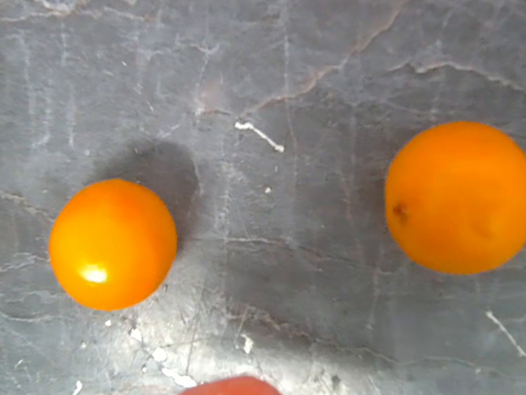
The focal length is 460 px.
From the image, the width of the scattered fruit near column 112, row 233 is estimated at 30 mm.
